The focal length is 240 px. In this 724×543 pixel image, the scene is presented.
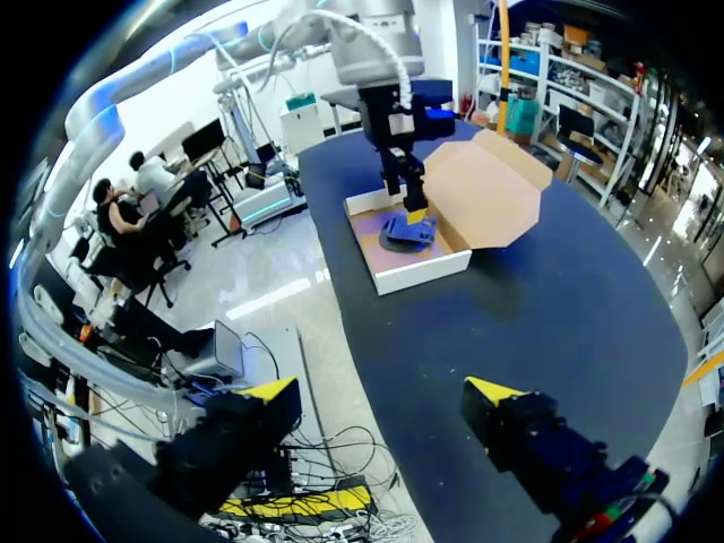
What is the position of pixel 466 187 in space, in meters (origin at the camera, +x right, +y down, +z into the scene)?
(0.143, -0.168, 0.341)

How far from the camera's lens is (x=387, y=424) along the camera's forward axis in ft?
0.793

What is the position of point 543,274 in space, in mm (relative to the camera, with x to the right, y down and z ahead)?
(276, -27, 327)

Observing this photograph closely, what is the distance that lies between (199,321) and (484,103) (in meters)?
4.294

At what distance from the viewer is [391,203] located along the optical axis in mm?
441

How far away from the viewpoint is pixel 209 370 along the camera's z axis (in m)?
0.796

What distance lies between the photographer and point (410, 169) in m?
0.244

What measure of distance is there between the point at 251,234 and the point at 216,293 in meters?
0.573

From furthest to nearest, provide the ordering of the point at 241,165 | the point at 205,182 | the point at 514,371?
the point at 241,165 > the point at 205,182 > the point at 514,371

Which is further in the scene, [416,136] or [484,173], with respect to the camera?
[484,173]

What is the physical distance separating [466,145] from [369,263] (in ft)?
0.953

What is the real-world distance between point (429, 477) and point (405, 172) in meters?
0.349

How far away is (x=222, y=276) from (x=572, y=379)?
191.7 centimetres

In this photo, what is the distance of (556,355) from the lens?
0.253 m

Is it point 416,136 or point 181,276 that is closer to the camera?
point 416,136

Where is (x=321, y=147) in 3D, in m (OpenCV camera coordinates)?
(-0.197, -0.496, 0.700)

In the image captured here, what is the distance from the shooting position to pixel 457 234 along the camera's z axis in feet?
1.109

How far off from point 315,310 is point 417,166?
42.65 inches

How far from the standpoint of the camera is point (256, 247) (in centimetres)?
159.9

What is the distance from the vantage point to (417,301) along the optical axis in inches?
12.88

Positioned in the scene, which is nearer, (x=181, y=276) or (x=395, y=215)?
(x=395, y=215)

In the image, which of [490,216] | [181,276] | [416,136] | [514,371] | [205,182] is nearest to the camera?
[416,136]

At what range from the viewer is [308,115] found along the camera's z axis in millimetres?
2201
